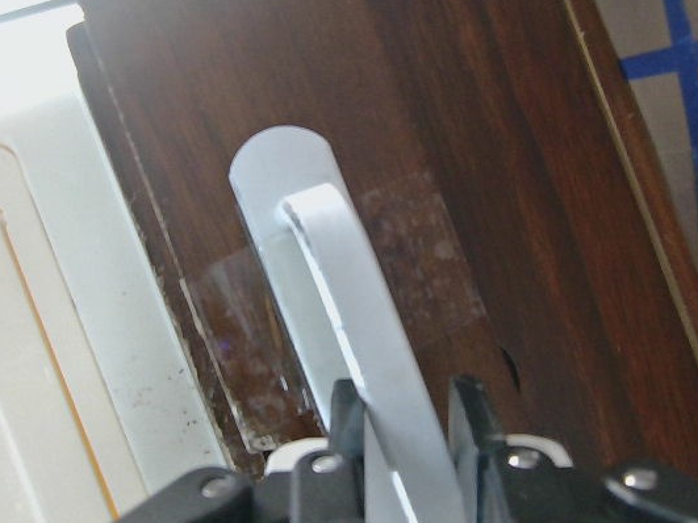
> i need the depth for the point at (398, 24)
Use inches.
~9.2 inches.
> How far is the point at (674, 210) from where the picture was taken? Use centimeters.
~25.4 centimeters.
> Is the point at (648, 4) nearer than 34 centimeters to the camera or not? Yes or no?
Yes.
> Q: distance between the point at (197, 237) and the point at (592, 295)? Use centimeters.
~16.0 centimeters.
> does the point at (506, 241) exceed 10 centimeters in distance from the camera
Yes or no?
Yes.
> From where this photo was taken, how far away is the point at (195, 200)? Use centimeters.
~17.0 centimeters.
